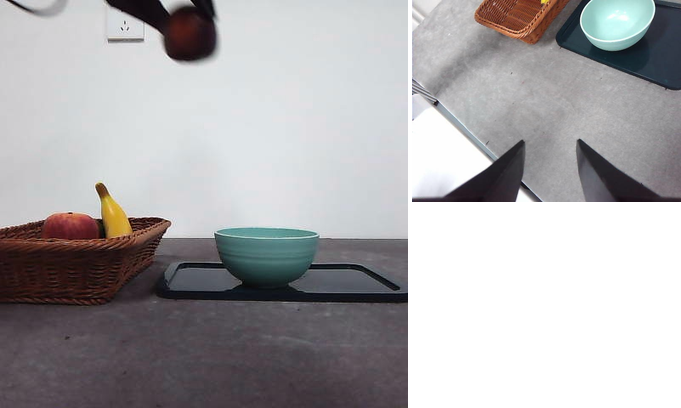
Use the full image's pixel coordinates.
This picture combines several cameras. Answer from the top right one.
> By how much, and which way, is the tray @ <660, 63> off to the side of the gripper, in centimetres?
Close to 18.2 centimetres to the right.
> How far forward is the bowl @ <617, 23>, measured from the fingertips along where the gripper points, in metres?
0.298 metres or so.
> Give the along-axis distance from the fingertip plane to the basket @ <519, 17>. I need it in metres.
Around 0.423 metres forward.
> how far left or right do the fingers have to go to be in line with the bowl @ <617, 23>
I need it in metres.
Best guess: 0.133 metres to the right.
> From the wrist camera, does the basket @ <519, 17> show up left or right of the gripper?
From what I can see, left.
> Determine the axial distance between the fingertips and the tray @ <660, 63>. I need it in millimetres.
Roughly 212 millimetres.
